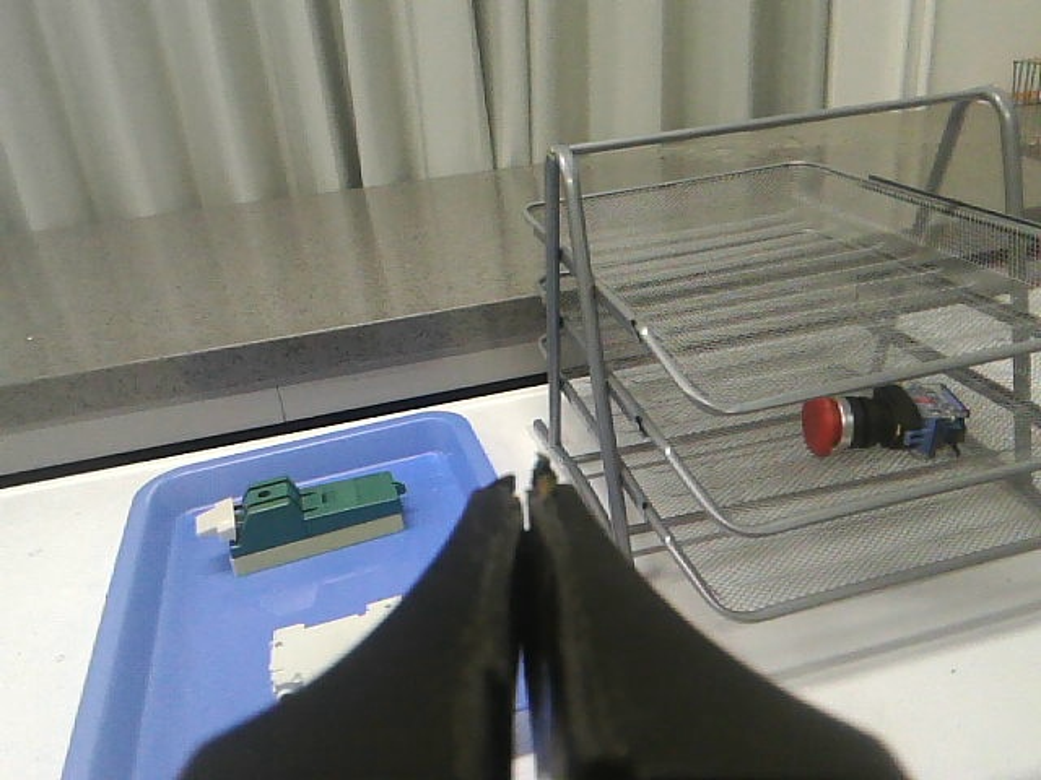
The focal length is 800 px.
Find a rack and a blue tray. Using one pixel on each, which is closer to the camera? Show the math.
Rack: pixel (724, 299), depth ≈ 52.8 cm
Blue tray: pixel (179, 665), depth ≈ 47.9 cm
Compare the depths: 47.9 < 52.8
Closer: blue tray
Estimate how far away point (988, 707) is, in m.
0.40
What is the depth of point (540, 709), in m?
0.09
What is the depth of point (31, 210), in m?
1.20
